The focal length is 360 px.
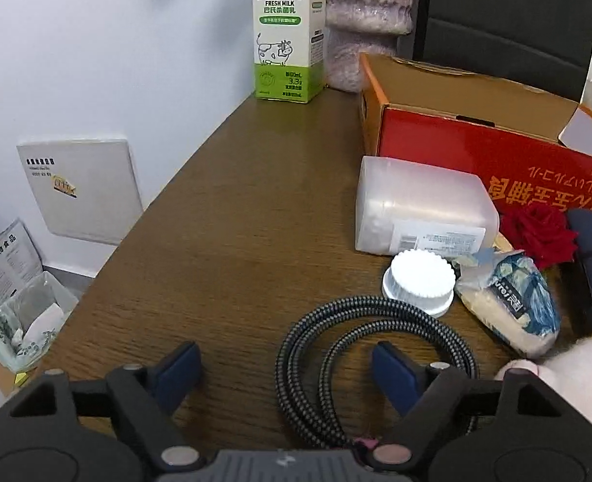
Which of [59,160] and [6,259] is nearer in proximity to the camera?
[59,160]

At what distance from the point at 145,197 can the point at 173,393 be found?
80.8 centimetres

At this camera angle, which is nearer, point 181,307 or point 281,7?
point 181,307

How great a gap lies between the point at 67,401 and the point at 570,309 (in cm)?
26.2

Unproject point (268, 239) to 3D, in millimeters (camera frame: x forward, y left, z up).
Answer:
(230, 18, 1)

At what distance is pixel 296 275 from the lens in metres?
0.206

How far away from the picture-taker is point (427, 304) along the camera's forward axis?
0.576 feet

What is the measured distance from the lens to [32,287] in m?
0.738

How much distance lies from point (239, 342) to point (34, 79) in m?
0.907

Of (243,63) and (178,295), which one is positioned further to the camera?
(243,63)

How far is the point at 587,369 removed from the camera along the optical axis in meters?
0.099

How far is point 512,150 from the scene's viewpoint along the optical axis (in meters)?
0.219

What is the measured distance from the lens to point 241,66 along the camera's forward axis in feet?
1.949

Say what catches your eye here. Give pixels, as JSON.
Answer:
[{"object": "coiled cable", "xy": [369, 348]}]

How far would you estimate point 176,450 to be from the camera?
5.8 centimetres

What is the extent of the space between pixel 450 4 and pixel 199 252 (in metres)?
0.442

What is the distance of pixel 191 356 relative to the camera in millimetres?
133

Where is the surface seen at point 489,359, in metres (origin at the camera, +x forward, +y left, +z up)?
(0.162, -0.101, -0.060)
